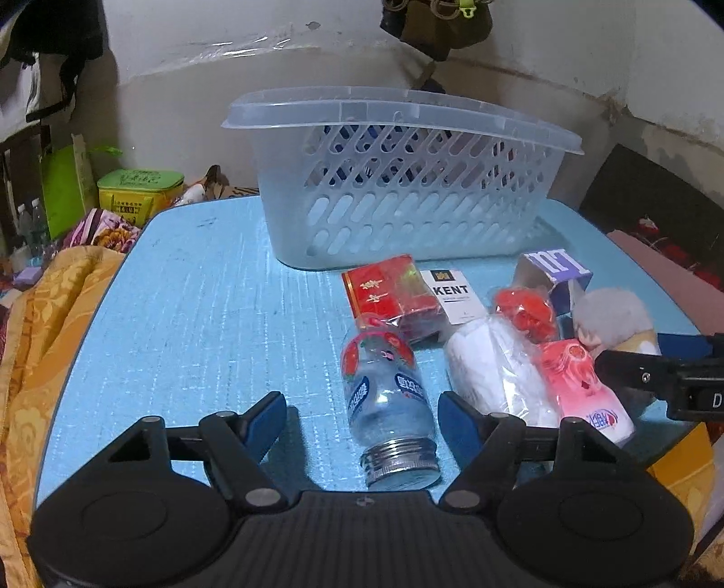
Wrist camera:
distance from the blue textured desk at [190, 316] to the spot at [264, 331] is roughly 5.8 cm
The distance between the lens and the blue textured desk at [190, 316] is 21.4 cm.
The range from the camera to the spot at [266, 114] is 15.8 cm.
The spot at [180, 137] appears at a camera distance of 81.4 cm.
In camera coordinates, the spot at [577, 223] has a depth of 38.9 cm.
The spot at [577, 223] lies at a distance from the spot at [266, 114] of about 42.4 cm.
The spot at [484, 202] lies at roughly 24.4 cm from the camera.
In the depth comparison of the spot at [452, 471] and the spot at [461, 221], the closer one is the spot at [452, 471].
